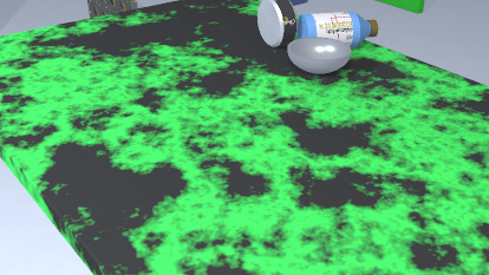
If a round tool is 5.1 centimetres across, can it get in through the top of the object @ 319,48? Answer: yes
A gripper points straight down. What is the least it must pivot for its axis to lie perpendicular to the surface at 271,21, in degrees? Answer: 90
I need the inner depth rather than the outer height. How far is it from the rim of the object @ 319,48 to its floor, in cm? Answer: 3.3
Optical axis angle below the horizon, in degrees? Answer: 31
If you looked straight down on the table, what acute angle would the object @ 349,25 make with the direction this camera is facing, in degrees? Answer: 78
